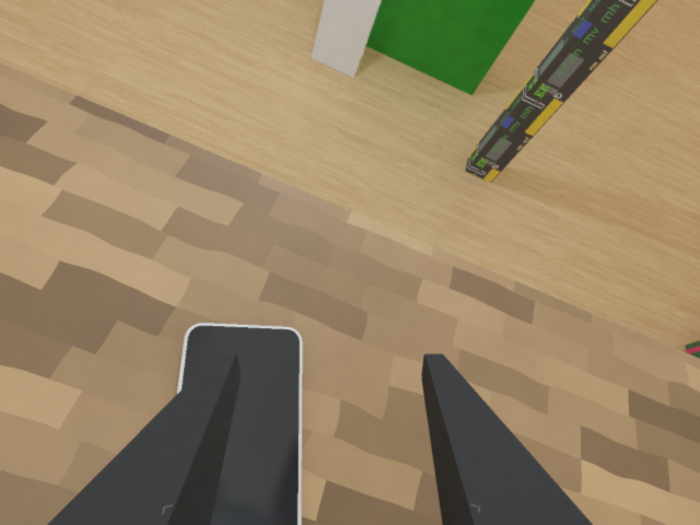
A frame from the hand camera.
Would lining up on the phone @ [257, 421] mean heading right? No.
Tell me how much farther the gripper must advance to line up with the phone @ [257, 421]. 5.1 cm.
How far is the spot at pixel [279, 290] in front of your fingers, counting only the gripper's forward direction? 13.0 cm.
